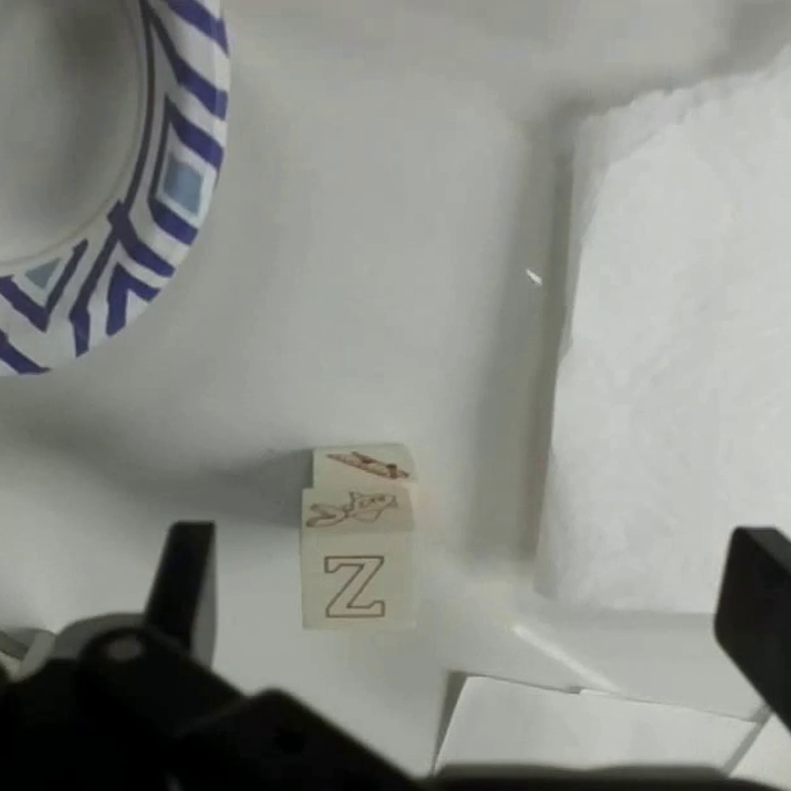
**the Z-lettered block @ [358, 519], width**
3.3 cm.

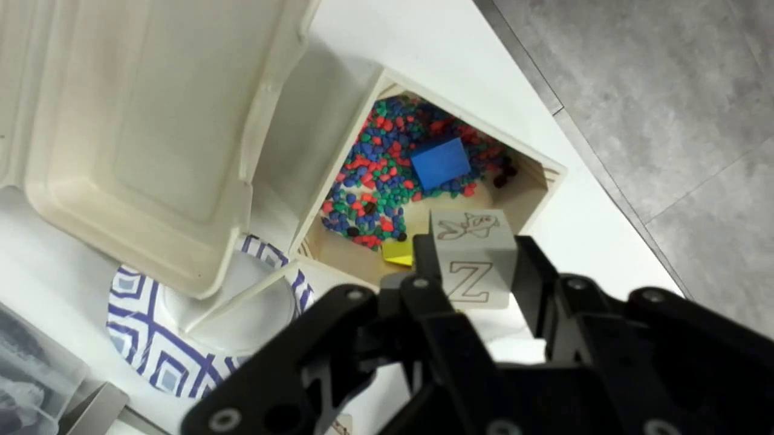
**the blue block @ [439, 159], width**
3.7 cm.

